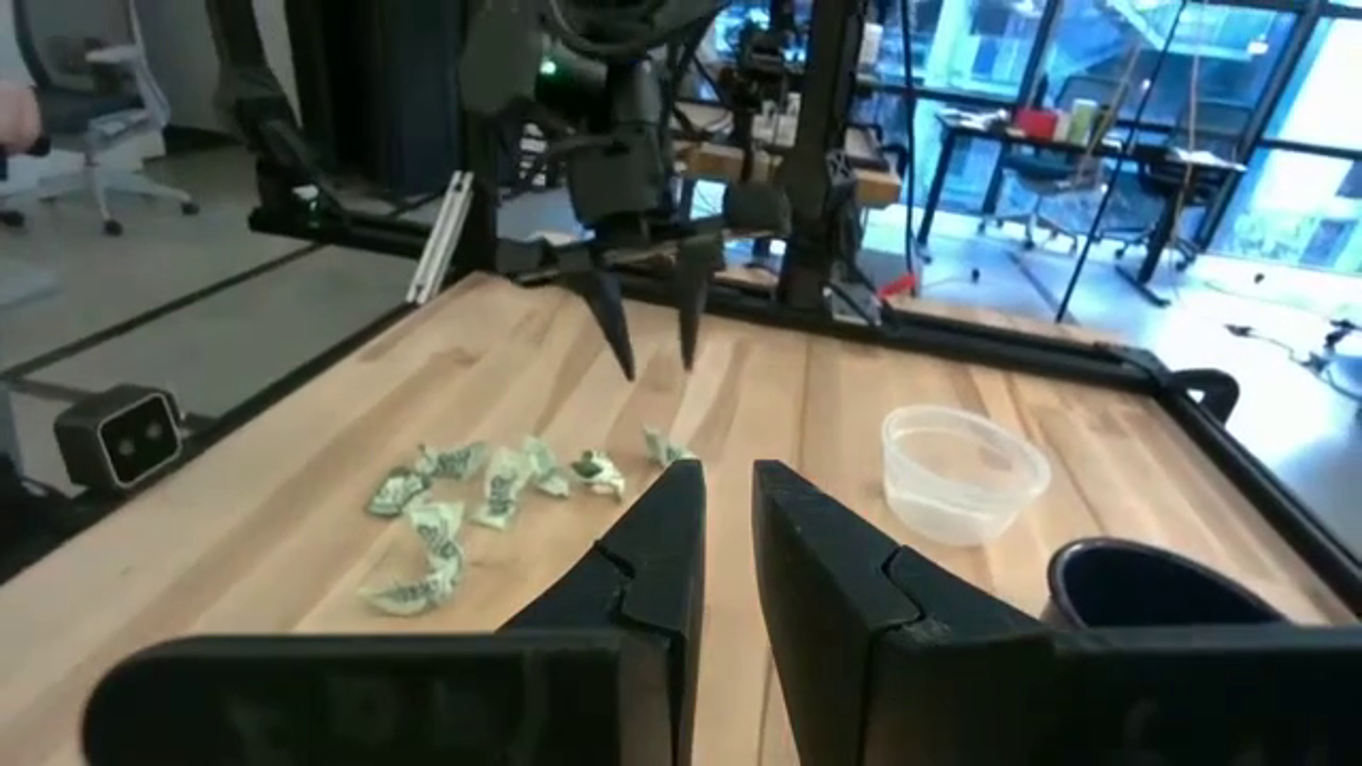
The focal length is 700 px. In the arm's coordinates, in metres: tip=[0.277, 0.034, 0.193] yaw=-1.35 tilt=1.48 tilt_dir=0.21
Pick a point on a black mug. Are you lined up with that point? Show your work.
Black mug: pixel (1122, 584)
Going straight down, the gripper lands: below the picture
Error right in the picture: about 0.204 m
Error up in the picture: about 0.149 m
Picture right, in the arm's axes = (cos(yaw), sin(yaw)) = (cos(-1.35), sin(-1.35)) = (0.219, -0.976)
Picture up, in the arm's axes = (-sin(yaw), cos(yaw)) = (0.976, 0.219)
Move = error right * picture right + error up * picture up = 0.204 * (0.219, -0.976) + 0.149 * (0.976, 0.219) = (0.190, -0.166) m
New position = tip + move = (0.277, 0.034) + (0.190, -0.166) = (0.467, -0.132) m
Distance to move = sqrt(0.190^2 + (-0.166)^2) = 0.252 m
Lined up (within 0.02 m)? 0.252 >= 0.02, so no
